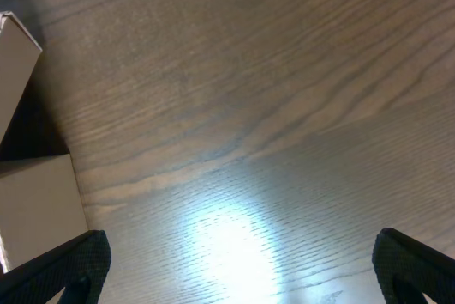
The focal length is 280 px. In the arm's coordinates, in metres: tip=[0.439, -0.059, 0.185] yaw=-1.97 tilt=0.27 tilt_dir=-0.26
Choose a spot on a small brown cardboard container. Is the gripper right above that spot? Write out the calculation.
Small brown cardboard container: pixel (28, 192)
Going straight down, the gripper lands at: (247, 150)
Gap right in the image: about -0.187 m
Gap up in the image: about -0.029 m
Image right, in the arm's axes = (cos(yaw), sin(yaw)) = (cos(-1.97), sin(-1.97)) = (-0.389, -0.921)
Image up, in the arm's axes = (-sin(yaw), cos(yaw)) = (0.921, -0.389)
Move = gap right * image right + gap up * image up = -0.187 * (-0.389, -0.921) + (-0.029) * (0.921, -0.389) = (0.046, 0.184) m
Goal = tip + move = (0.439, -0.059) + (0.046, 0.184) = (0.485, 0.125) m
Length of the move = sqrt(0.046^2 + 0.184^2) = 0.190 m
Lined up (within 0.02 m)? 0.190 >= 0.02, so no
